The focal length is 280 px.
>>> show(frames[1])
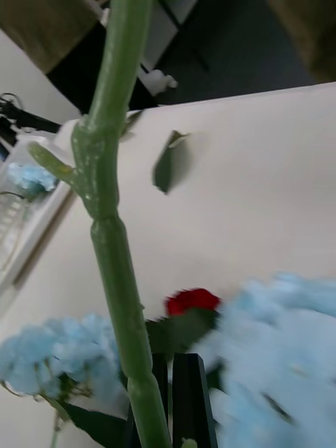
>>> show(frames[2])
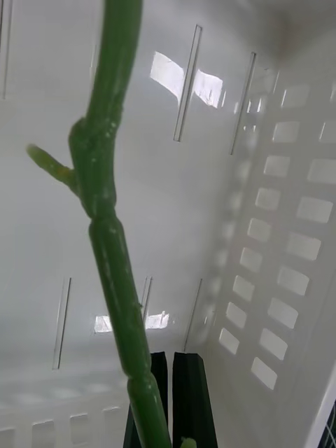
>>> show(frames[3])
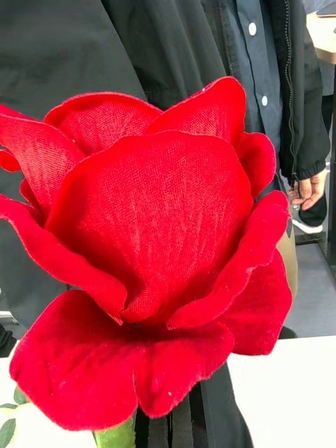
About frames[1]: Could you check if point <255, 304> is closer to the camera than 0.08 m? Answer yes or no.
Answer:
No.
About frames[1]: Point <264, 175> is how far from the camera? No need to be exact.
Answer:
0.32 m.
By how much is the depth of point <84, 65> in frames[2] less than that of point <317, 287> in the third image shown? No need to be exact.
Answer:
1.09 m.
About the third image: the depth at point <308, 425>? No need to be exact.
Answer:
0.33 m.
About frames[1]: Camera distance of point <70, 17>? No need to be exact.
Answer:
1.15 m.
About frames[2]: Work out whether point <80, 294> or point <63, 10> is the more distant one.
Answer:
Point <80, 294>.
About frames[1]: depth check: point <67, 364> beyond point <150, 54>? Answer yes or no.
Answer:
No.
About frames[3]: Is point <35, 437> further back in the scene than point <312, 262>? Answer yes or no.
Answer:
No.
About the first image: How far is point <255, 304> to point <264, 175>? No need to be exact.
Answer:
0.18 m.
